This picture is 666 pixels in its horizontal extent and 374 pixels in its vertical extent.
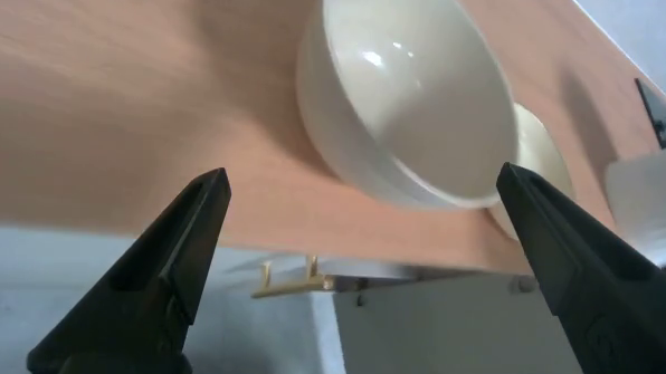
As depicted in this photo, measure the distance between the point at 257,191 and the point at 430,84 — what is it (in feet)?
0.459

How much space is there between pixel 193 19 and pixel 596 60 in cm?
89.9

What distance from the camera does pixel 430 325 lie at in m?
0.688

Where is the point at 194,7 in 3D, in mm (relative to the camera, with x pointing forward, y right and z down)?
(189, -72, -93)

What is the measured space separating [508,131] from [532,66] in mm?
394

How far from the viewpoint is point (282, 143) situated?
0.632 feet

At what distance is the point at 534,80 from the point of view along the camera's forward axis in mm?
513

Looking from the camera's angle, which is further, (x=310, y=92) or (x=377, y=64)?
(x=377, y=64)

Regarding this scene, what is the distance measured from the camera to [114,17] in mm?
160

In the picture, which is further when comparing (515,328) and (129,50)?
(515,328)

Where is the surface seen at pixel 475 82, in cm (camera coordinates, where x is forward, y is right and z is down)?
(23.2, 9.2, -6.8)

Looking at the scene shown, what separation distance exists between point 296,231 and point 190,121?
7.1cm

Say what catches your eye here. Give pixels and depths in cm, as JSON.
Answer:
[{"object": "deep bowl", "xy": [412, 96], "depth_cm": 24.1}]

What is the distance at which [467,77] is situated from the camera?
0.235m

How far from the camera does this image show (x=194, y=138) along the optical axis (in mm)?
163

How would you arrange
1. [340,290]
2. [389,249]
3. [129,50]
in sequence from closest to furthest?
[129,50] → [389,249] → [340,290]

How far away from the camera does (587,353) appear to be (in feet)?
0.263

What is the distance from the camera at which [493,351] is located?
583mm
